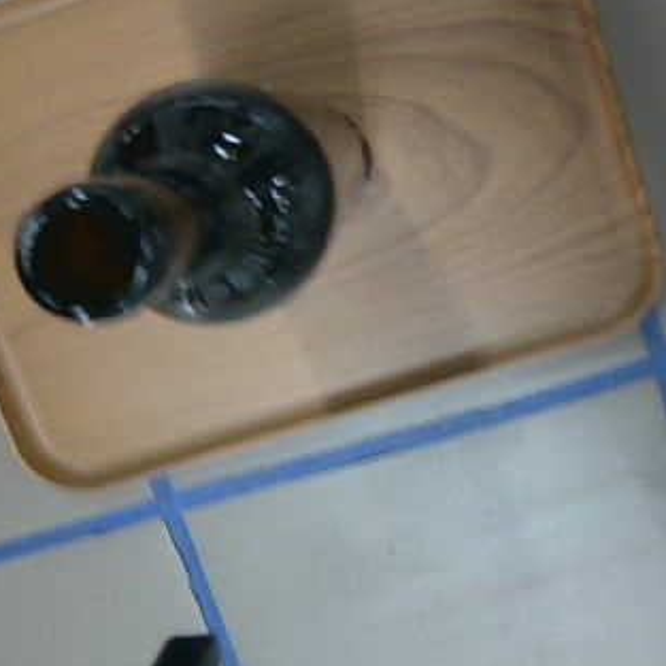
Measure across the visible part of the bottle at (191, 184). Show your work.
Real size ≈ 6.8 cm
Edges: (190, 84), (194, 320)
Size in pixels = sqrt((194 - 190)^2 + (320 - 84)^2) = 236 px
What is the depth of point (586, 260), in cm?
44.1
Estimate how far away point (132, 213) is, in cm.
19.9
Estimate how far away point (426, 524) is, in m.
0.473
